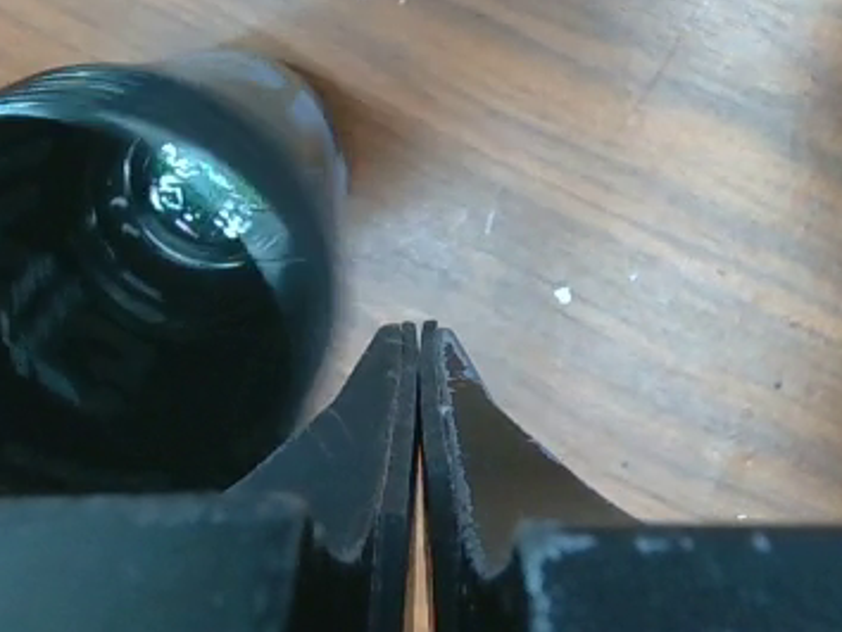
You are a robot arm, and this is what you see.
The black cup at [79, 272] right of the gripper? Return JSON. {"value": false}
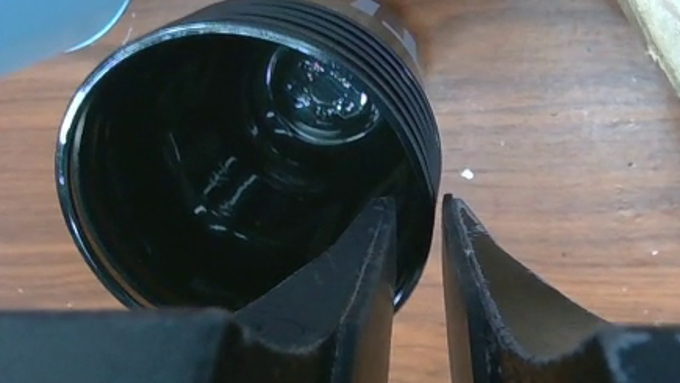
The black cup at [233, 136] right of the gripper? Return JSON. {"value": false}
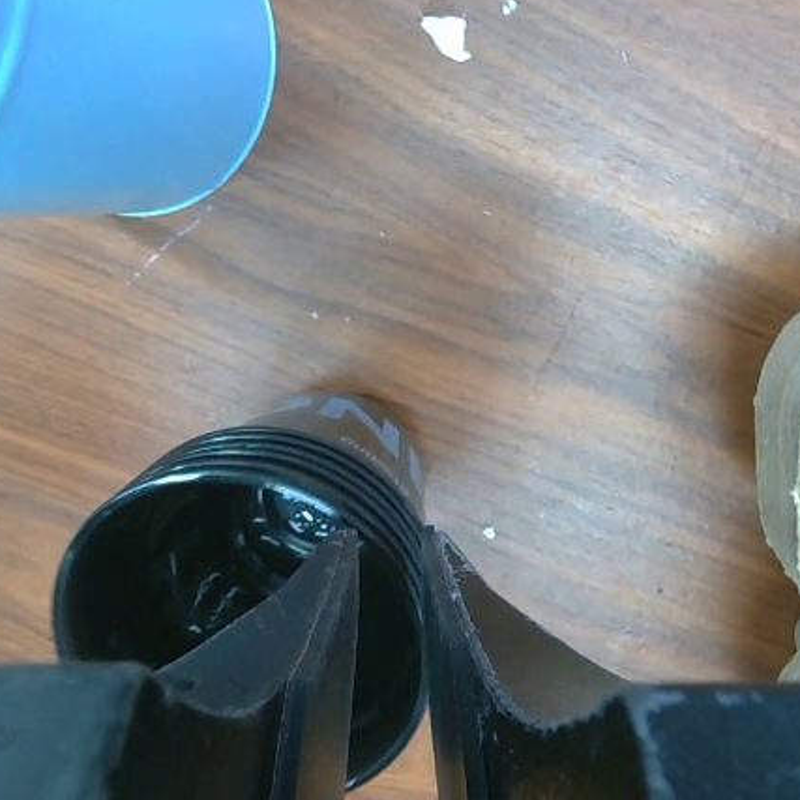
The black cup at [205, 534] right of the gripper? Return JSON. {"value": false}
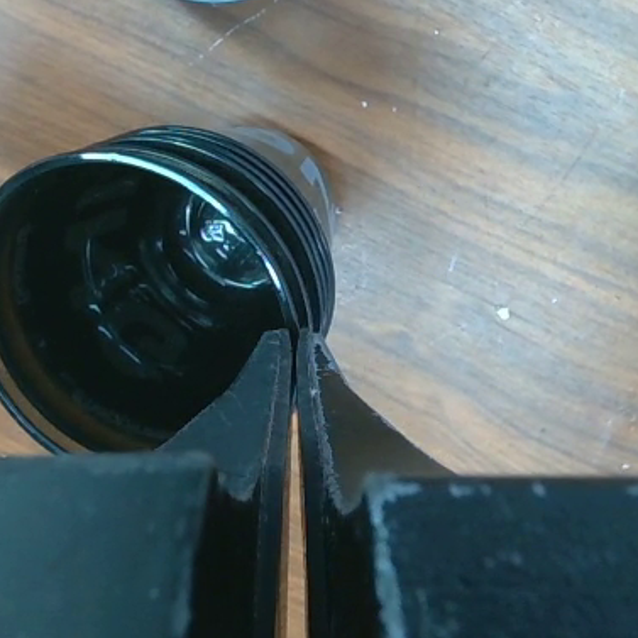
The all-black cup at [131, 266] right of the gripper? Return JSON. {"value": false}
